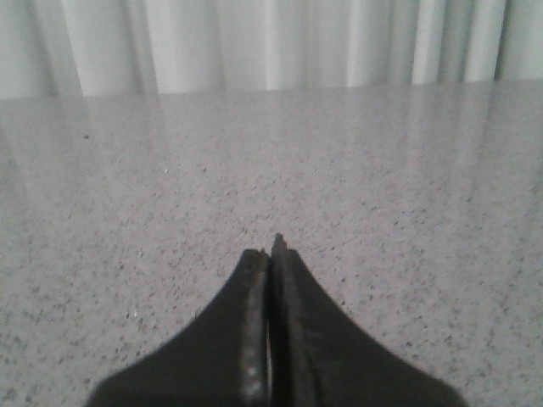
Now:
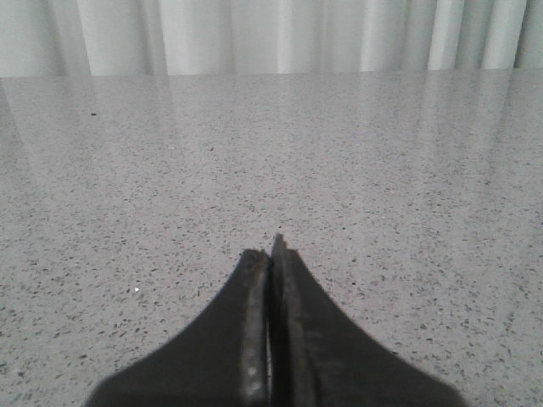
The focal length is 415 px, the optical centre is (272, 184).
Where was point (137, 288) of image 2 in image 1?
[136, 313]
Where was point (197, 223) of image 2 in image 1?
[192, 246]
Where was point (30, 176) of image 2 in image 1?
[27, 202]
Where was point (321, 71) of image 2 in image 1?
[309, 87]
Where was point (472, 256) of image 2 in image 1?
[453, 273]
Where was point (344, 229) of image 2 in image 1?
[333, 249]
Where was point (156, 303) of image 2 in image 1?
[155, 328]
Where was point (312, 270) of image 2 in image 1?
hidden
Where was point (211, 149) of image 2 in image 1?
[204, 170]
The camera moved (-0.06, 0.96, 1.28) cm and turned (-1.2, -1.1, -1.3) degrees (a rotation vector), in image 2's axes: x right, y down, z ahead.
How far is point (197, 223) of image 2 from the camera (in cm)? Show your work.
Same point in image 1: (192, 246)
Lens distortion: small
Without the rotation = (192, 246) rotated by (1.2, 1.1, 1.3) degrees = (199, 235)
Shift in y = 235 - 223 = 12 px
Pixels from centre = 235 - 184 = 51 px
Depth = (focal length * move down - pixels from centre * move ahead) / shift = (415 * 0.96 - 51 * 1.28) / 12 = (398.4 - 65.28) / 12 = 333.12 / 12 = 27.8 cm
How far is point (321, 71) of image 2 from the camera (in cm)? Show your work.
Same point in image 1: (309, 87)
Lens distortion: small
Without the rotation = (309, 87) rotated by (1.2, 1.1, 1.3) degrees = (320, 79)
Shift in y = 79 - 71 = 8 px, too small to triangulate
Depth by eye ≈ 69.6 cm
